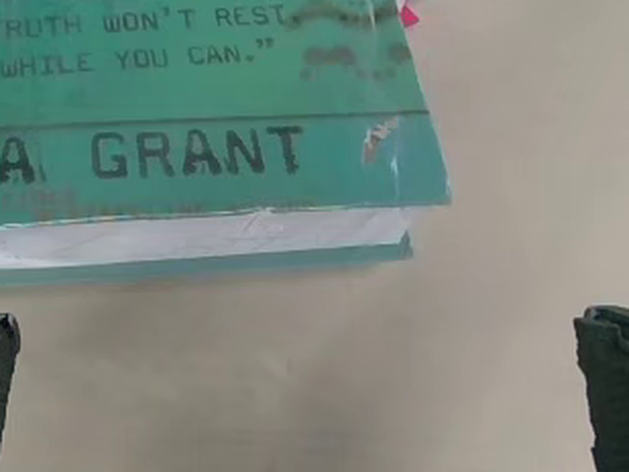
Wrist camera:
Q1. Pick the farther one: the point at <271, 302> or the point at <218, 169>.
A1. The point at <271, 302>

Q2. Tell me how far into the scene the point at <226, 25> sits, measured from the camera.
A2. 8.0 inches

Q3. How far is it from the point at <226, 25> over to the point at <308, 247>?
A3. 2.4 inches

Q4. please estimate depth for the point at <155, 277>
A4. 8.3 inches

